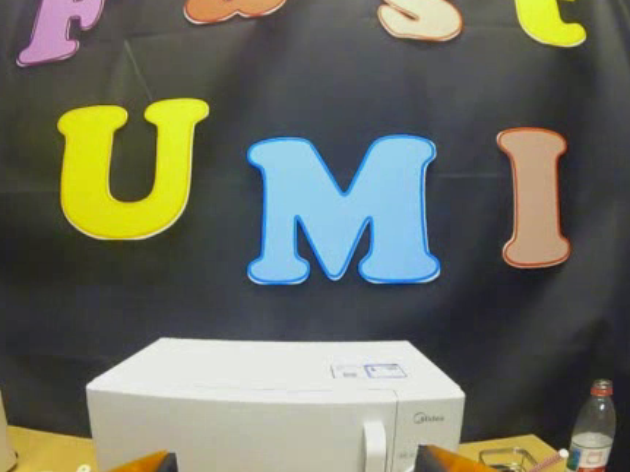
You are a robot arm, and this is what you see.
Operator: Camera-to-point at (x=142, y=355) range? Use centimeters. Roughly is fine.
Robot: 59 centimetres.
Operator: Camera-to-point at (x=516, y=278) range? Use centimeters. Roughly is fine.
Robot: 83 centimetres.
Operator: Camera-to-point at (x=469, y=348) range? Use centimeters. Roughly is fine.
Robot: 83 centimetres.
